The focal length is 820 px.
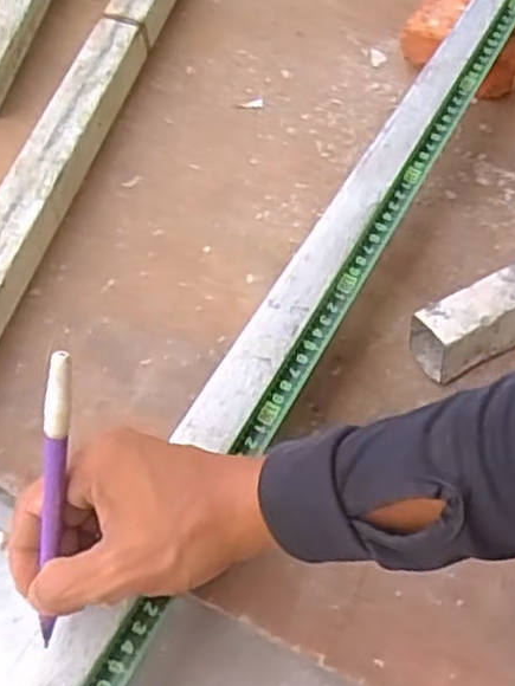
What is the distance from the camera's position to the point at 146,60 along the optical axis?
703 millimetres

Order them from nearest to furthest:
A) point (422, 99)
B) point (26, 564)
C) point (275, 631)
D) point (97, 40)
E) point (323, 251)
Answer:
point (26, 564), point (275, 631), point (323, 251), point (422, 99), point (97, 40)

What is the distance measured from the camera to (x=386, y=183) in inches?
21.63

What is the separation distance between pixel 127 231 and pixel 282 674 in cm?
32.0

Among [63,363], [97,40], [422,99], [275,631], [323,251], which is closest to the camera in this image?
[63,363]

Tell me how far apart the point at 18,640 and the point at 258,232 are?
309mm

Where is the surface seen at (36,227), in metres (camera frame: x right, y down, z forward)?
(-0.151, -0.081, 0.572)

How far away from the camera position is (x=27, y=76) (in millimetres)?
703

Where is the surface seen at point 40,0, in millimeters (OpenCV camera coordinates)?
(-188, -299, 705)

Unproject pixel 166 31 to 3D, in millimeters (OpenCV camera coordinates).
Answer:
(-83, -285, 730)

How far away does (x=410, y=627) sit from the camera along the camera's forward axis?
0.47 m

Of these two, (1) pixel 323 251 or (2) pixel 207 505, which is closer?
(2) pixel 207 505

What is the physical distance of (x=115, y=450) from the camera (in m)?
0.39

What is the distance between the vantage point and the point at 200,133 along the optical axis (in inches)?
26.29

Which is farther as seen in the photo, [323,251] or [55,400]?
[323,251]

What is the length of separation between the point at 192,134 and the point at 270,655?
399 mm

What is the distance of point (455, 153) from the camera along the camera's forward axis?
2.182 feet

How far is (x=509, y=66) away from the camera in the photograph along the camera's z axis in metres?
0.66

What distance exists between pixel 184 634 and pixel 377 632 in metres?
0.11

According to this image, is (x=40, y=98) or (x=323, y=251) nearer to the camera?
(x=323, y=251)

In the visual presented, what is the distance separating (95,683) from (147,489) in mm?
114

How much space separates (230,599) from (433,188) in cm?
34.9

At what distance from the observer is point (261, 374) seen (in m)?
0.49
